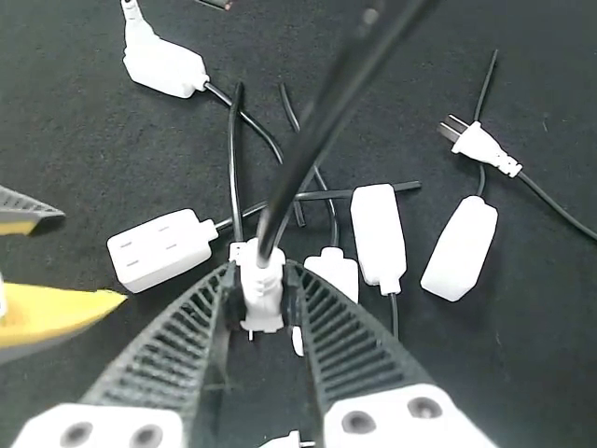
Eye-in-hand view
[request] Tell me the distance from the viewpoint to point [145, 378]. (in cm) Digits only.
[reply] 8.5
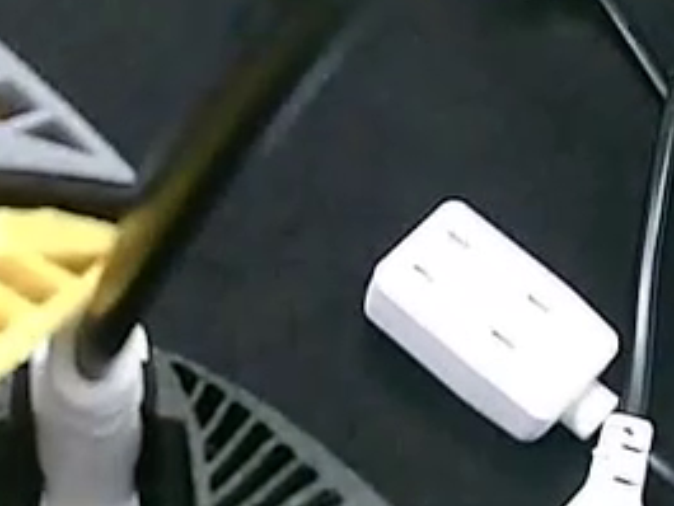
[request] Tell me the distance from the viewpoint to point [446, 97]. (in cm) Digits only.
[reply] 30.4
